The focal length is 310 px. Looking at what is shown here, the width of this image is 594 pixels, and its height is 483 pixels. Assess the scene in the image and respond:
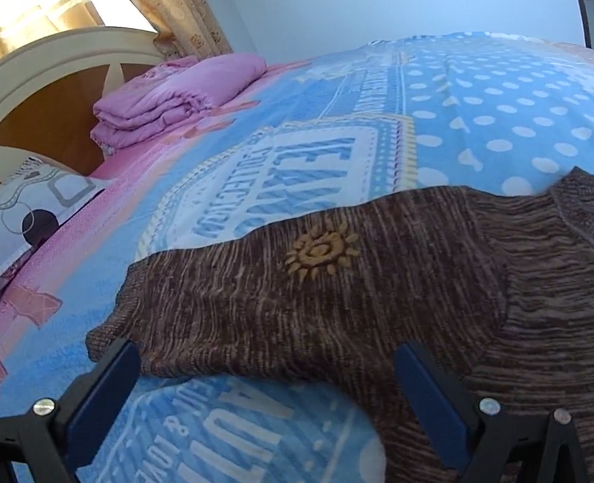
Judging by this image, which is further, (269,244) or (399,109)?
(399,109)

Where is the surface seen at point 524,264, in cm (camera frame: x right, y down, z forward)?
(14.2, 1.2, 15.0)

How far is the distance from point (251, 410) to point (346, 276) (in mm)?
96

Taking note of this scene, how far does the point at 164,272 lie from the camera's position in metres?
0.245

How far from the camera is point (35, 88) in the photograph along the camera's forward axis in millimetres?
595

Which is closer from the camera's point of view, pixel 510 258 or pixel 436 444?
pixel 436 444

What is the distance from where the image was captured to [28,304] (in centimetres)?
29.1

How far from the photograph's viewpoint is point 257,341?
0.159 m

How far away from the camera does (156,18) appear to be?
0.964 metres

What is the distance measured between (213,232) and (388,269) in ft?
0.582

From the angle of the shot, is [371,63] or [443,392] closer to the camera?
[443,392]

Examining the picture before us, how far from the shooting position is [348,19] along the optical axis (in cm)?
157.1

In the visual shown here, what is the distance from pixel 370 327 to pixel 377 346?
12 millimetres

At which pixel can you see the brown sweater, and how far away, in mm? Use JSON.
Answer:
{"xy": [372, 293], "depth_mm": 170}

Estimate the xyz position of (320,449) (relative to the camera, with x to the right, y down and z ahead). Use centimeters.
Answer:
(1.3, 9.5, 11.7)

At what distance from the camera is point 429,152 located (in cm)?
27.7

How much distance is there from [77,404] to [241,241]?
205 mm

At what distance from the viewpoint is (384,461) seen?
0.104 metres
